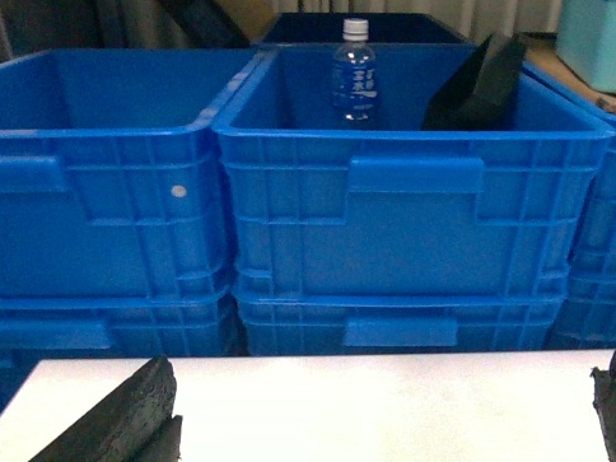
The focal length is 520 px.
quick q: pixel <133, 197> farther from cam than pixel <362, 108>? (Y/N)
N

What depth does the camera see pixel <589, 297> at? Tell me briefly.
The camera sees pixel <589, 297> at a depth of 496 millimeters.

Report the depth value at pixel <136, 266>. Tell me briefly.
The estimated depth of pixel <136, 266> from the camera is 456 millimeters.

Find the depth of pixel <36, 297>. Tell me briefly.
Along the camera's viewing axis, pixel <36, 297> is 476 millimeters out.

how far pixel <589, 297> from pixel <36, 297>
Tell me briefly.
Measured in 3D, the distance from pixel <589, 297> to pixel <36, 297> is 530 millimeters.

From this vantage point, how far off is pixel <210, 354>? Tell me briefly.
The z-distance from the camera to pixel <210, 354> is 504 millimeters.

